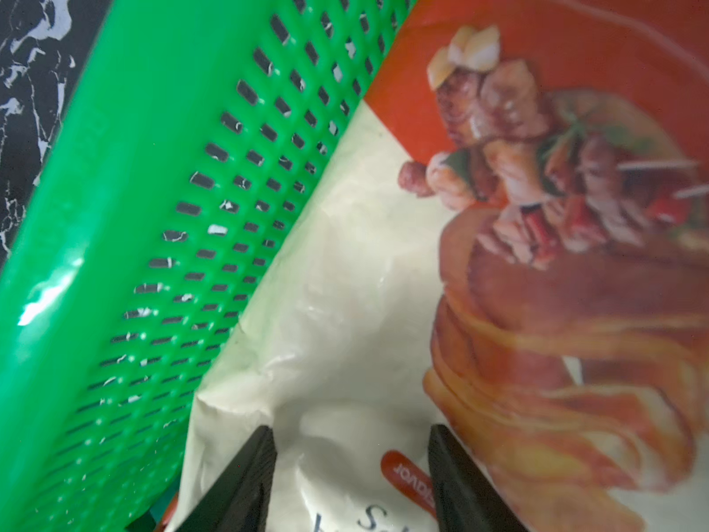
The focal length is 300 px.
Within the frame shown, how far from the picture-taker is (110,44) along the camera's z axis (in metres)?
0.059

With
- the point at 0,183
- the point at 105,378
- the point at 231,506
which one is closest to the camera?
the point at 231,506

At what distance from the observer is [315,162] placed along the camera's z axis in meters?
0.105

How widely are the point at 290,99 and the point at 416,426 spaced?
98 mm

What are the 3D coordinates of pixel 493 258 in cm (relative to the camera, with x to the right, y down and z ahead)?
(3.9, -0.2, 8.5)

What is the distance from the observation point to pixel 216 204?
0.083m

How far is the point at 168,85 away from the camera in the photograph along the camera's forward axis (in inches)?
2.46

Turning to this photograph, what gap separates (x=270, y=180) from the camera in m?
0.093

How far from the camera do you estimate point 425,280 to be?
85 mm

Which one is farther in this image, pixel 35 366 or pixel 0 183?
pixel 0 183

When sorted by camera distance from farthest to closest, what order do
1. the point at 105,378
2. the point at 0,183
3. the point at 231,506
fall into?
1. the point at 0,183
2. the point at 105,378
3. the point at 231,506

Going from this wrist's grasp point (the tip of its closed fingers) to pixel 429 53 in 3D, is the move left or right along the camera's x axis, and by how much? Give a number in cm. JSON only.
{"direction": "right", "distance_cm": 2.2}

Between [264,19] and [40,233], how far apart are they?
66 mm

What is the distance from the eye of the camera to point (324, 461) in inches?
3.47

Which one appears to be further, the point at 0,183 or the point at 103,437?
the point at 0,183

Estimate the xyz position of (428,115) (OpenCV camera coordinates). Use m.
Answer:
(0.021, -0.041, 0.088)

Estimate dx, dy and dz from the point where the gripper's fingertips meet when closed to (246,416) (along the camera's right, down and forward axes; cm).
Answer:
(-3.5, -0.7, 0.0)

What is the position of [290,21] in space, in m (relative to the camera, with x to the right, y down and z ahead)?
(-0.016, -0.056, 0.073)

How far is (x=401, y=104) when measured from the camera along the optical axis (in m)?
0.090

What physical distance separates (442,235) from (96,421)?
115 millimetres

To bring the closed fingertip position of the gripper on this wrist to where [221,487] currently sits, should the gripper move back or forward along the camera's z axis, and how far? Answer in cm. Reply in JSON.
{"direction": "back", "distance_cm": 3.2}

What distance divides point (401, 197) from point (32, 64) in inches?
10.29

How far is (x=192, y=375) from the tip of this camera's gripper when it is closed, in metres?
0.062

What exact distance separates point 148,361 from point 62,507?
2.33 inches

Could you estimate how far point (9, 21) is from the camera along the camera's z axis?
191 mm

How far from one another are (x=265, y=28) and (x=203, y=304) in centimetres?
7.3

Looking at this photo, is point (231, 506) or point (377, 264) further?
point (377, 264)
